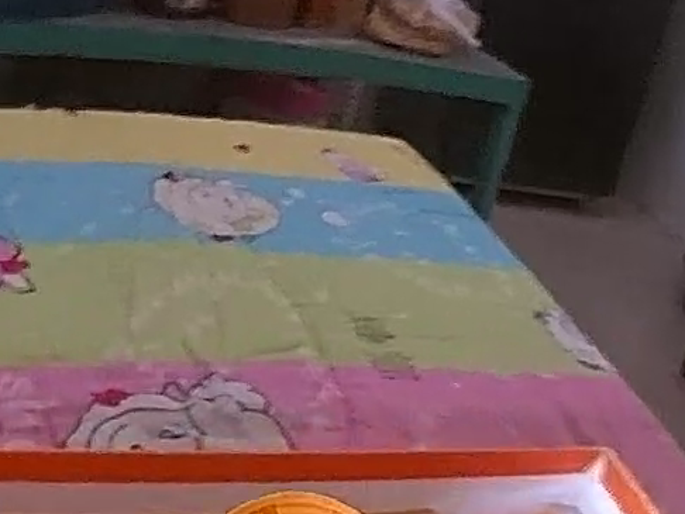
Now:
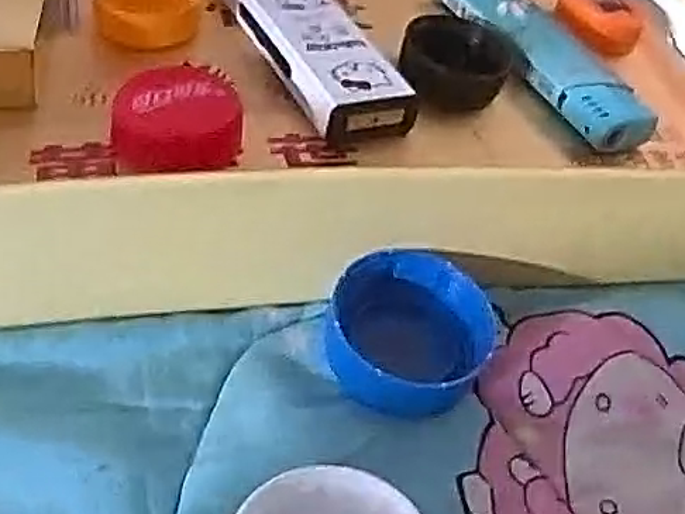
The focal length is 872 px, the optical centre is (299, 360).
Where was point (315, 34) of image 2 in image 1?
out of view
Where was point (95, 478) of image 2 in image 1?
out of view
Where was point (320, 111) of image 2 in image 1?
out of view
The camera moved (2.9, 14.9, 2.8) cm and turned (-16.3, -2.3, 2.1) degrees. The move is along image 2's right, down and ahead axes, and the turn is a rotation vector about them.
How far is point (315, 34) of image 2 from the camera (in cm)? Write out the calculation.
In image 1: out of view, so can't triangulate
Depth ≈ 21.1 cm
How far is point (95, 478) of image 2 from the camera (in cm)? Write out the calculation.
In image 1: out of view, so can't triangulate
Depth ≈ 13.8 cm
